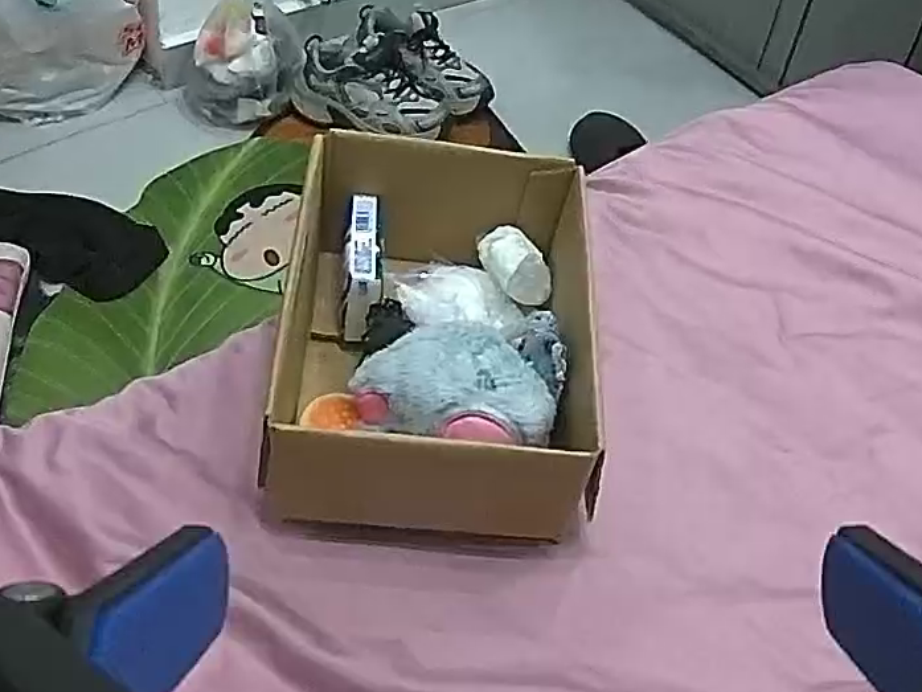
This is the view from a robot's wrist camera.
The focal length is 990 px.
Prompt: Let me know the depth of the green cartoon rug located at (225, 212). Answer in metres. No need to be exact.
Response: 1.28 metres

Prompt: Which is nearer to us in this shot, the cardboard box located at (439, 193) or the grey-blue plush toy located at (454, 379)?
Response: the grey-blue plush toy

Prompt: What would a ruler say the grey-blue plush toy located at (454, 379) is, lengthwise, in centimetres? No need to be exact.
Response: 11 centimetres

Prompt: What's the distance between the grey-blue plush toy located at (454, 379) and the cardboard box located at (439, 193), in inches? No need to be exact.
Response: 6 inches

